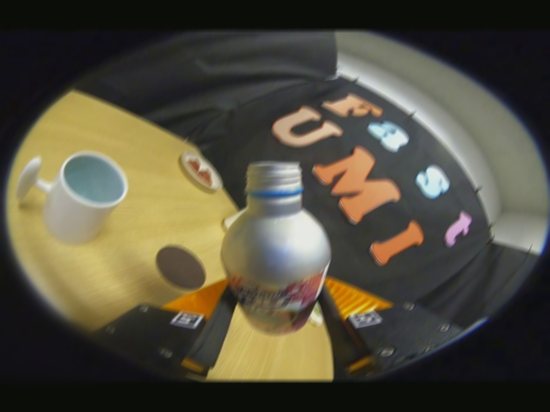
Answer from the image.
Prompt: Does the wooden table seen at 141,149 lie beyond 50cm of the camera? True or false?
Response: false

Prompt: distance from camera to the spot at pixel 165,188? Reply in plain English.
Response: The depth is 36.2cm.

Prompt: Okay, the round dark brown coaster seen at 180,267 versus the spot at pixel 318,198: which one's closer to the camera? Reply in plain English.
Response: The round dark brown coaster seen at 180,267 is nearer the lens.

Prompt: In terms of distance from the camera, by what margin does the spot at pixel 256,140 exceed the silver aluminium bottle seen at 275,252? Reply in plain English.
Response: The spot at pixel 256,140 is farther by 75.3cm.

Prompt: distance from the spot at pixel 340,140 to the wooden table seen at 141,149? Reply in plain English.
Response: Estimated: 76.9cm.

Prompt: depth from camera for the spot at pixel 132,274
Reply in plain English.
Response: Its depth is about 16.2cm.

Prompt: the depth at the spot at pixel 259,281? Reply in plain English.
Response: About 8.8cm from the camera.

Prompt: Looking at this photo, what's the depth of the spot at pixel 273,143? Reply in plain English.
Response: Around 82.4cm.

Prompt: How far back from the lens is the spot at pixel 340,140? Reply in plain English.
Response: 76.9cm or so.

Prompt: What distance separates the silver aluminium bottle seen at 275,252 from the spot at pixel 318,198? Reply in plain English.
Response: I get 67.8cm.

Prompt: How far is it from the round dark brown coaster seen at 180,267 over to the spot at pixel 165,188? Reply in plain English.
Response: Around 20.7cm.

